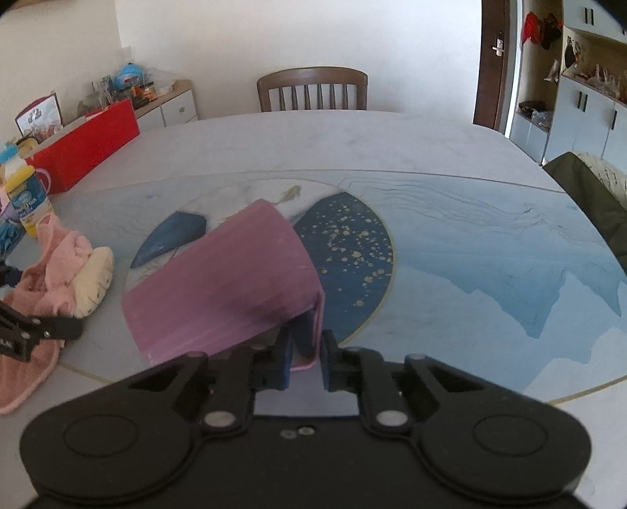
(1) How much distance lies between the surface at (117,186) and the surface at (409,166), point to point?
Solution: 45.7 cm
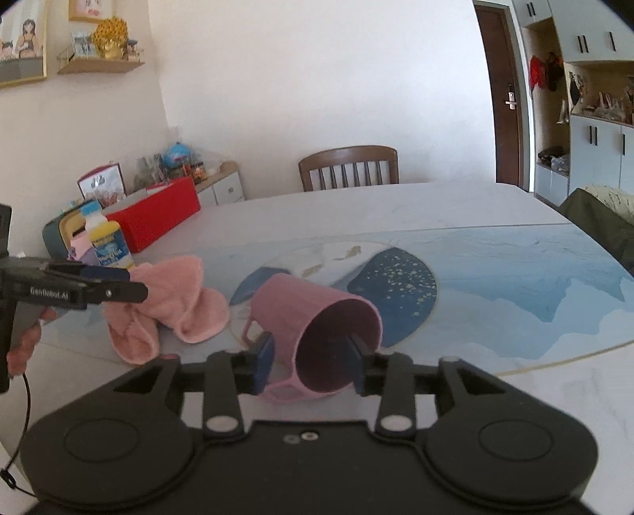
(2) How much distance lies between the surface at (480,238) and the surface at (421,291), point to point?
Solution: 16.9 cm
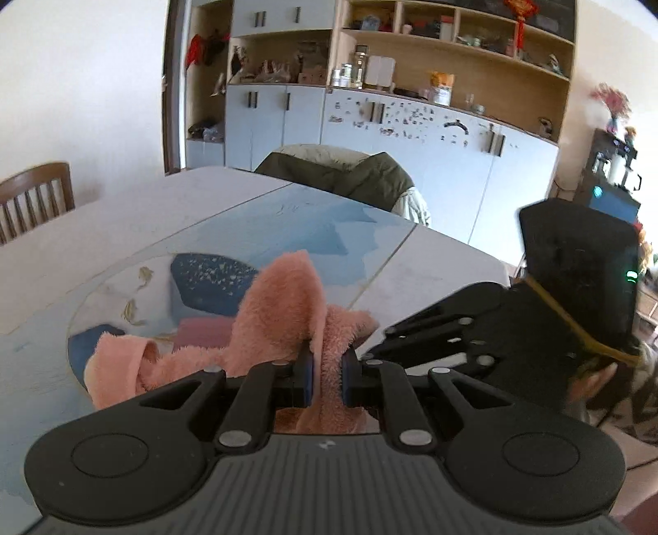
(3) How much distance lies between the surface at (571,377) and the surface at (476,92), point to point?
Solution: 226.8 cm
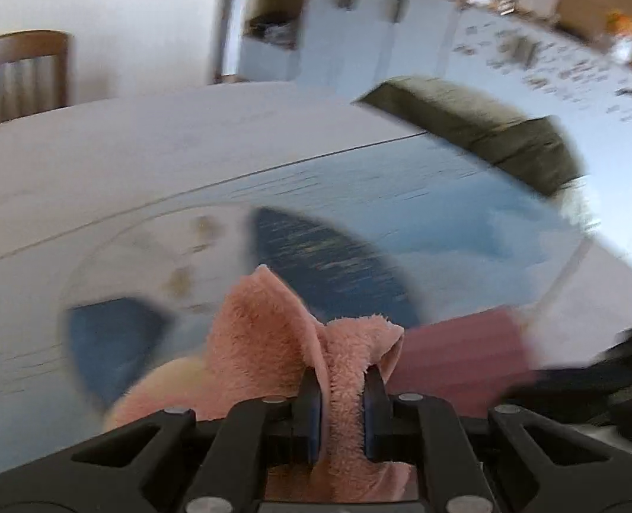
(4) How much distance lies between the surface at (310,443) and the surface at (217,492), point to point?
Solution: 3.2 cm
